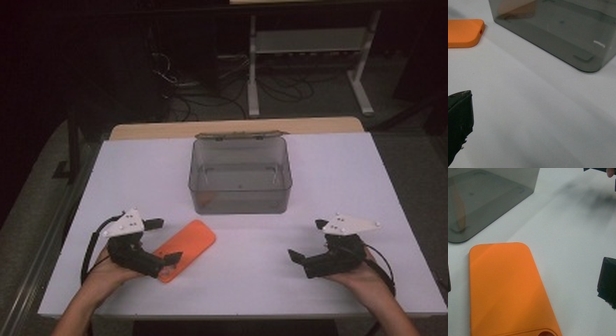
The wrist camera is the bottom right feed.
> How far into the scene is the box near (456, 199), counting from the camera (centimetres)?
14.5 cm
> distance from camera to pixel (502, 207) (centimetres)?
23.7 cm
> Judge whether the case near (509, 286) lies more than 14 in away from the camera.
No
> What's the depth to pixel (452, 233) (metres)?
0.174 m
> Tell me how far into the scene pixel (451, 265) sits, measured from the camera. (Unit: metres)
0.166 m
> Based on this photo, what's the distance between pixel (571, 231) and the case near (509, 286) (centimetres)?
15.4 cm
